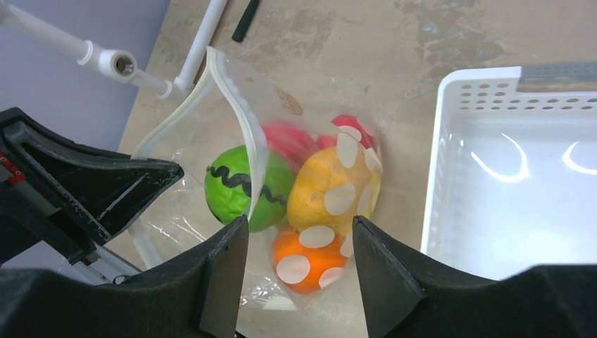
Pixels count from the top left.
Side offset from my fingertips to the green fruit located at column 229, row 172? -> Left 2.4 in
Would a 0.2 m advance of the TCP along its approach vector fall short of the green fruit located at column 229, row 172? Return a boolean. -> False
